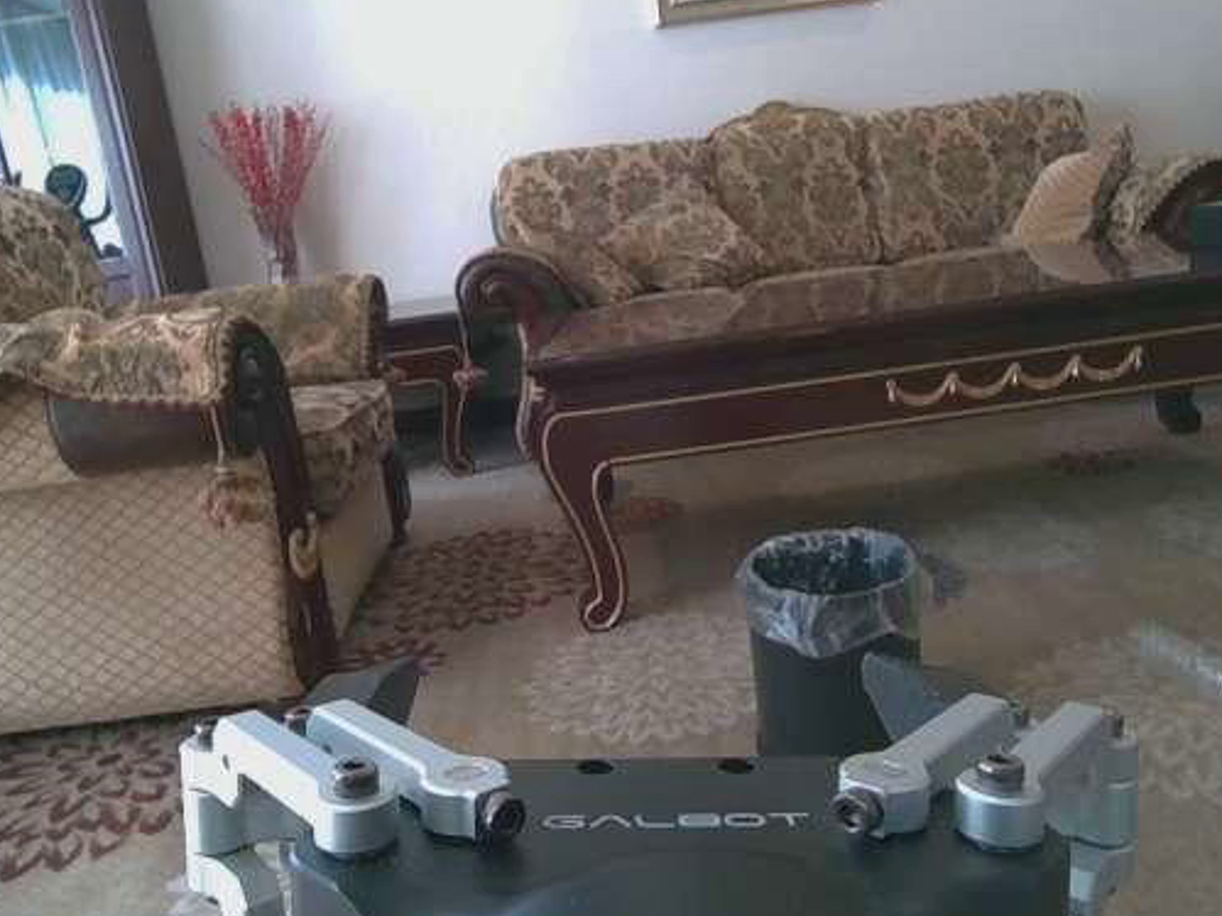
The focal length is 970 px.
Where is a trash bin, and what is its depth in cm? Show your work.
Pixel: (831, 598)
Opposite edges: (752, 649), (918, 637)
Size in pixels = sqrt((918 - 752)**2 + (649 - 637)**2) = 166 px
Actual size ~ 20.2 cm
Depth = focal length * actual size / size in pixels = 970 * 20.2 / 166 = 118.0 cm
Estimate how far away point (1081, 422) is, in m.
2.662
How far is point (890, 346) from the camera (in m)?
1.665
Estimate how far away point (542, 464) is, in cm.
170.7
